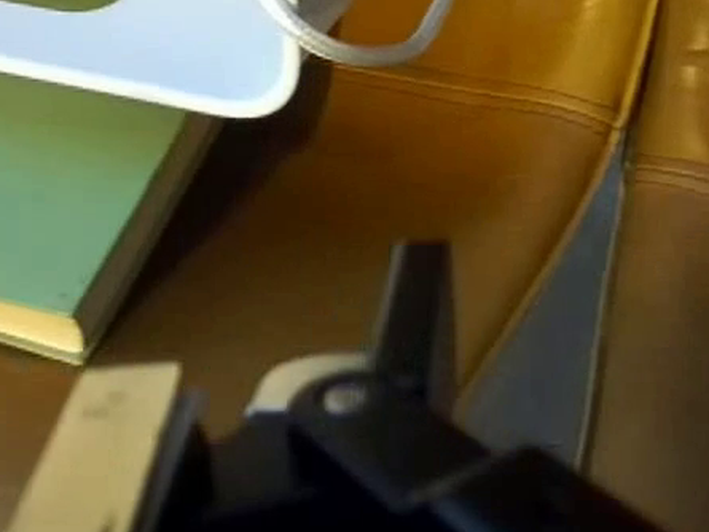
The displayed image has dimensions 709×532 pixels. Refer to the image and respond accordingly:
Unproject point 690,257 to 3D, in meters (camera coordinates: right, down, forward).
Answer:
(0.133, -0.003, 0.450)

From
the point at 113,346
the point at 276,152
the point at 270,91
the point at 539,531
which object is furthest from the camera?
the point at 276,152

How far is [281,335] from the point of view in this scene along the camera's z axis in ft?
1.41

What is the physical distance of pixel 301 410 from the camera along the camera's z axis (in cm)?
11.7

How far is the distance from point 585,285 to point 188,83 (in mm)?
178

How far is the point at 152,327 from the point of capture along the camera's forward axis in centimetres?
44.6

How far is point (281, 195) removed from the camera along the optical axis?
1.603 feet

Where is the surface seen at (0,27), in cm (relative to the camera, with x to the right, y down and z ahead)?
(-11.6, -8.1, 41.2)

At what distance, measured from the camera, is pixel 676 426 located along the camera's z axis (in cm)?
40.8

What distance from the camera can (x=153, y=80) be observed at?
382 millimetres

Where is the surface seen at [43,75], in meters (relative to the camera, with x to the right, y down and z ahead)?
(-0.098, -0.062, 0.395)

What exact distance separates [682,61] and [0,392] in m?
0.28

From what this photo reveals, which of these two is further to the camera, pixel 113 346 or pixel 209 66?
pixel 113 346

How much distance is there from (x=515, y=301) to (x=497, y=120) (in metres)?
0.09

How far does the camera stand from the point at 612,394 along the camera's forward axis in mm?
420

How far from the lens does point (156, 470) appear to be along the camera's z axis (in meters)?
0.11

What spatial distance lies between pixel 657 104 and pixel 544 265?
0.09m

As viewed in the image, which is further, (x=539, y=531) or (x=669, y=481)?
(x=669, y=481)

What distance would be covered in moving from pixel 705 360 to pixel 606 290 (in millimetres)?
51

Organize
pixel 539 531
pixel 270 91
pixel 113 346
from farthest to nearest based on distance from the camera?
pixel 113 346 > pixel 270 91 > pixel 539 531

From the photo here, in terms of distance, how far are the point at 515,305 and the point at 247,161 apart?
0.14m

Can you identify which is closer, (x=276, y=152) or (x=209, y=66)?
(x=209, y=66)

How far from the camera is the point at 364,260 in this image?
0.45m
